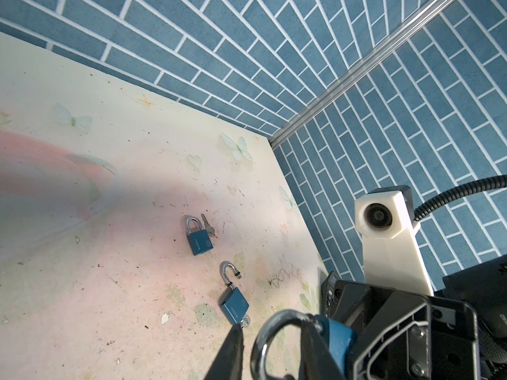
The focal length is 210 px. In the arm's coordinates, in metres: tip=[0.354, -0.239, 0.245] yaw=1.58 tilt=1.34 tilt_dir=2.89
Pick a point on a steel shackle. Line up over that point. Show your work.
Steel shackle: at (264, 342)
Where the gripper would land: (268, 331)
Error right in the image ≈ -0.014 m
Error up in the image ≈ -0.009 m
Image right, in the arm's axes = (cos(yaw), sin(yaw)) = (cos(1.58), sin(1.58)) = (-0.009, 1.000)
Image up, in the arm's axes = (-sin(yaw), cos(yaw)) = (-1.000, -0.009)
Move = error right * image right + error up * image up = -0.014 * (-0.009, 1.000) + (-0.009) * (-1.000, -0.009) = (0.009, -0.014) m
Goal = tip + move = (0.354, -0.239) + (0.009, -0.014) = (0.363, -0.253) m
Length of the move = sqrt(0.009^2 + (-0.014)^2) = 0.017 m
Lined up already (within 0.02 m)? 0.017 < 0.02, so yes
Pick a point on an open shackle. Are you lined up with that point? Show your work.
Open shackle: at (223, 274)
Where the gripper would land: (268, 331)
Error right in the image ≈ 0.131 m (measured parallel to the ground, though from here the point appears left of the landing spot)
Error up in the image ≈ 0.154 m
Image right, in the arm's axes = (cos(yaw), sin(yaw)) = (cos(1.58), sin(1.58)) = (-0.009, 1.000)
Image up, in the arm's axes = (-sin(yaw), cos(yaw)) = (-1.000, -0.009)
Move = error right * image right + error up * image up = 0.131 * (-0.009, 1.000) + 0.154 * (-1.000, -0.009) = (-0.155, 0.130) m
Goal = tip + move = (0.354, -0.239) + (-0.155, 0.130) = (0.199, -0.109) m
Length of the move = sqrt((-0.155)^2 + 0.130^2) = 0.202 m
Lined up (within 0.02 m)? 0.202 >= 0.02, so no
